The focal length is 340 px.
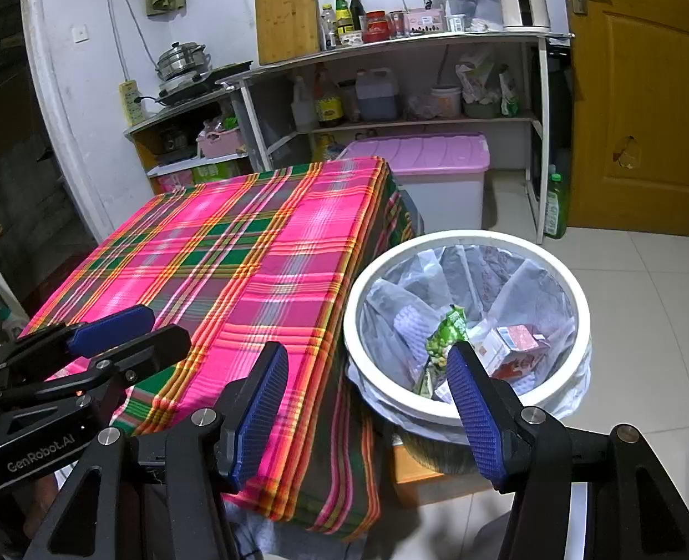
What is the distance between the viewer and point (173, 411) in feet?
0.80

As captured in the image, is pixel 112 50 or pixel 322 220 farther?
pixel 112 50

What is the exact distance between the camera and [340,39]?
1.13 meters

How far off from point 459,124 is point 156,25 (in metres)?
1.68

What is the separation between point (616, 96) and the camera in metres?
0.72

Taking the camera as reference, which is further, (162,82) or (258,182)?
(162,82)

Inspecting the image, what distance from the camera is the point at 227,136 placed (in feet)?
3.87

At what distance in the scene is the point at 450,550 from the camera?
46.9 centimetres

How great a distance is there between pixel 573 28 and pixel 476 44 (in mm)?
360

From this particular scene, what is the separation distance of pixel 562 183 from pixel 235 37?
5.288ft

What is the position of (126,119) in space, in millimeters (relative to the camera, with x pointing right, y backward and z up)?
(-1076, -1273, 755)

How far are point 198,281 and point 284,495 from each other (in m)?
0.28

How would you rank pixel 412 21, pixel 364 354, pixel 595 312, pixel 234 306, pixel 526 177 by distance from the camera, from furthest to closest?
pixel 526 177
pixel 412 21
pixel 595 312
pixel 234 306
pixel 364 354

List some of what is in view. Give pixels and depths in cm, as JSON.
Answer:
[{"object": "propped wooden cutting board", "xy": [287, 16], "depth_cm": 115.5}, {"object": "green wrapper", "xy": [445, 329], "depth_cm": 34.9}, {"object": "red-and-white carton", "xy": [517, 344], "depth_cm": 30.7}]

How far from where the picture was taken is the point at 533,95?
1.00 metres

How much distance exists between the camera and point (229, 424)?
3.02 inches

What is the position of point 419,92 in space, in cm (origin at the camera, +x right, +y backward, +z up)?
(31.0, -126.3, 79.2)

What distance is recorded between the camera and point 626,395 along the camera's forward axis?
0.58 m
